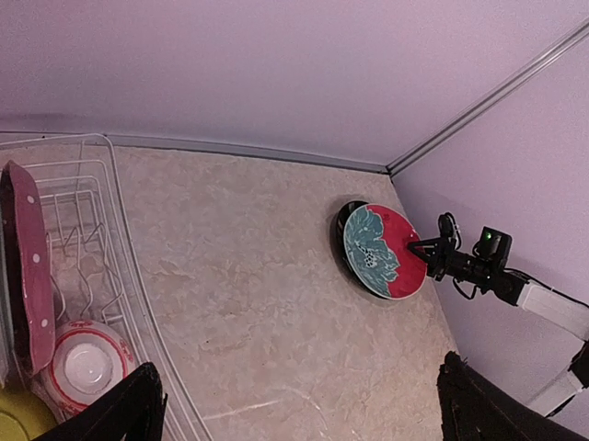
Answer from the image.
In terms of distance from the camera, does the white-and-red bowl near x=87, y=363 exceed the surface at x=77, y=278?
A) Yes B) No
B
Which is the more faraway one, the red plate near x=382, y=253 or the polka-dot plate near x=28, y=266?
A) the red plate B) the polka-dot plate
A
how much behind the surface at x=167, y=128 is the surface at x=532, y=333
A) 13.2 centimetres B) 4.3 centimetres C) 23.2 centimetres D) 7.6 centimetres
A
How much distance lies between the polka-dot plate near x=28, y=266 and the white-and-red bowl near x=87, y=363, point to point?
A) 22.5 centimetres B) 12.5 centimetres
B
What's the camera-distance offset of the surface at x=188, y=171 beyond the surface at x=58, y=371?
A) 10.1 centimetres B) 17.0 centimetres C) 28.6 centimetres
C
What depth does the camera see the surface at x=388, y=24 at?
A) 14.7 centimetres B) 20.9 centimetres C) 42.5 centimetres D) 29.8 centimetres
C
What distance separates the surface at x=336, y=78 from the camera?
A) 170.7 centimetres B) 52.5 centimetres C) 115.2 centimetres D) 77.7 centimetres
B
